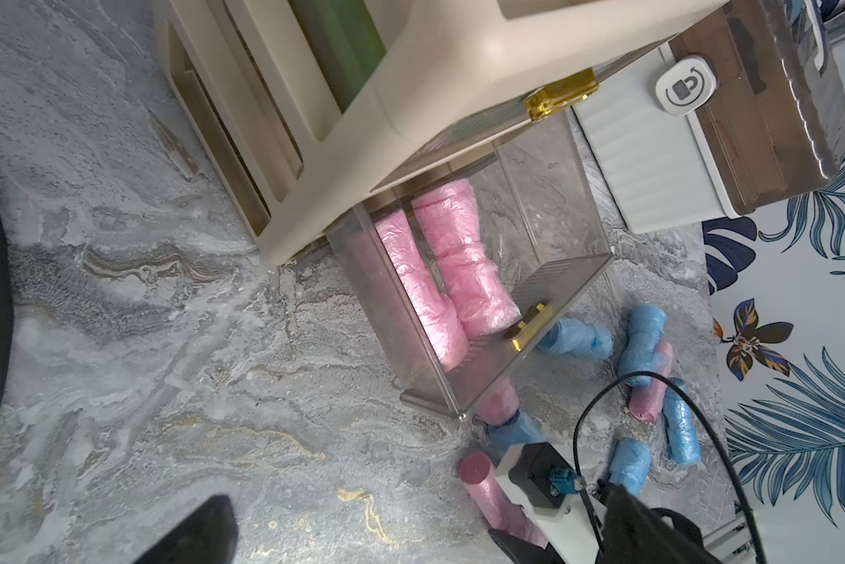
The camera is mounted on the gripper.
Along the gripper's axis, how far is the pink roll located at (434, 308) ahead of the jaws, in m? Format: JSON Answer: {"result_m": 0.165}
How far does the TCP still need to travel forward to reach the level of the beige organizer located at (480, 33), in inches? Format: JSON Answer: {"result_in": 1.7}
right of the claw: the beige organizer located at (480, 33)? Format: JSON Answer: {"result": true}
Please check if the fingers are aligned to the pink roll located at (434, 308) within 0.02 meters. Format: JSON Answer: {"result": false}
